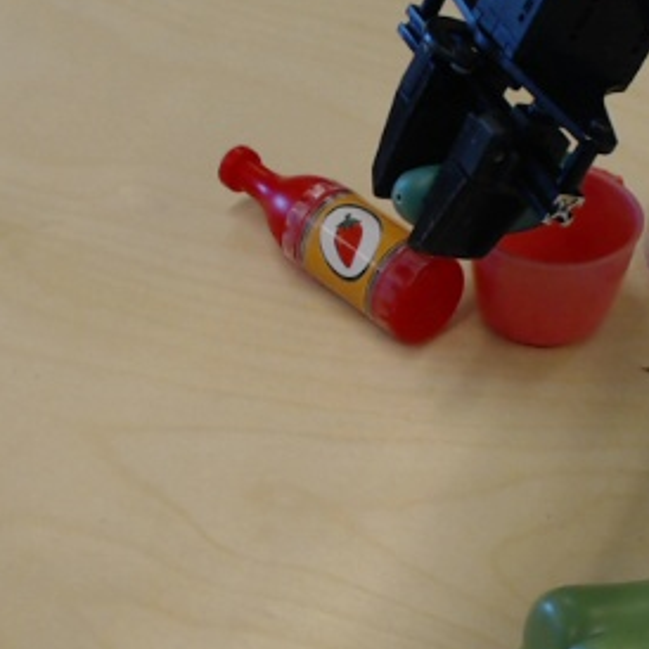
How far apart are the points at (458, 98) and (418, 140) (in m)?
0.022
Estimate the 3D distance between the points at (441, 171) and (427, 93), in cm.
3.4
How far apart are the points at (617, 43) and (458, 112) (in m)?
0.057
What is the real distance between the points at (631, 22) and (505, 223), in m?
0.068
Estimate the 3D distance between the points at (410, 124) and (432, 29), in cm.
2.9
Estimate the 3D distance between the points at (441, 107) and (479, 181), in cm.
4.4
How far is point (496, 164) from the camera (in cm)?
41.7
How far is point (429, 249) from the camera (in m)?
0.445
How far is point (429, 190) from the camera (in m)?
0.479
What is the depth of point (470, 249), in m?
0.455
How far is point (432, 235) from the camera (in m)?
0.442
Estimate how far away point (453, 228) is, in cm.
43.6
